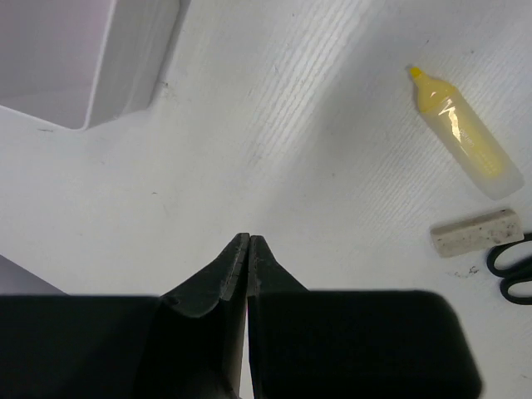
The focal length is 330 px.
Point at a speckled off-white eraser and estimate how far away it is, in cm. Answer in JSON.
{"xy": [499, 228], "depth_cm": 22.0}
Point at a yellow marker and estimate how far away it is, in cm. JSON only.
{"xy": [444, 108], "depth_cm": 20.0}
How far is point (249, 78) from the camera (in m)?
0.227
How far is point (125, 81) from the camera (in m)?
0.206
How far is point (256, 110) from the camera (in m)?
0.235
